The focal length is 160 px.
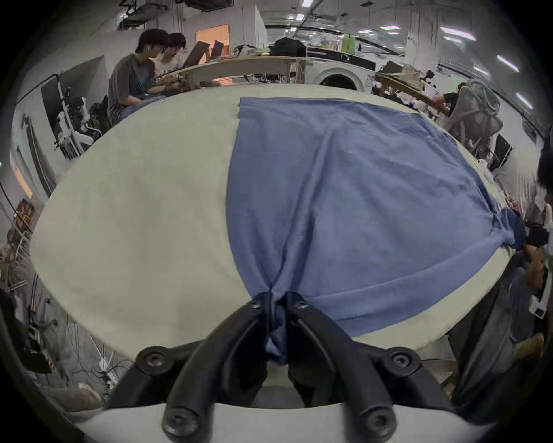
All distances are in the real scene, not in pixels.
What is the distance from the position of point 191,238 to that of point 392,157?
0.284 meters

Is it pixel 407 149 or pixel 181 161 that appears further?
pixel 407 149

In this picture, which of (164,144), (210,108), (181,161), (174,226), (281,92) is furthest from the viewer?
(281,92)

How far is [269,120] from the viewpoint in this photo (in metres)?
0.239

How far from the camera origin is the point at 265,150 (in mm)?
192

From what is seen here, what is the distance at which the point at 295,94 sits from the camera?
0.416 metres

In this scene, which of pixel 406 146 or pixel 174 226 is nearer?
pixel 174 226

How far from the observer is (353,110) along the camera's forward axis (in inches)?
11.80

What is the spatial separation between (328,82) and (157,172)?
1416 mm

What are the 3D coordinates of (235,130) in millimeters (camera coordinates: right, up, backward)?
(-64, 141, -224)

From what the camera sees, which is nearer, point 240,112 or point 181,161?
point 181,161

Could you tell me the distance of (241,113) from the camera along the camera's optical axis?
26.5 centimetres

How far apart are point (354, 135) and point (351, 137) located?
0.046 feet

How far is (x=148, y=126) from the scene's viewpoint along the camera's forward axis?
11.57 inches

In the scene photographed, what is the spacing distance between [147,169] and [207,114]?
7.93 inches

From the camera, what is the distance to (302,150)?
194 millimetres

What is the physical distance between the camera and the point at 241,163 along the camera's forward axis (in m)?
0.177

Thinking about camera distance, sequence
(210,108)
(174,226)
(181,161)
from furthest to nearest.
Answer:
(210,108) > (181,161) > (174,226)

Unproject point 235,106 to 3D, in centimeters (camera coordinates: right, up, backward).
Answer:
(-9.5, 26.6, -31.2)

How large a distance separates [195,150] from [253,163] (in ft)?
0.295

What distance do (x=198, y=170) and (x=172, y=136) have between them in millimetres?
144

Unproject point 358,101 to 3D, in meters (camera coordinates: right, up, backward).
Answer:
(0.308, 0.458, -0.461)

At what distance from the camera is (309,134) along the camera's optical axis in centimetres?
21.5
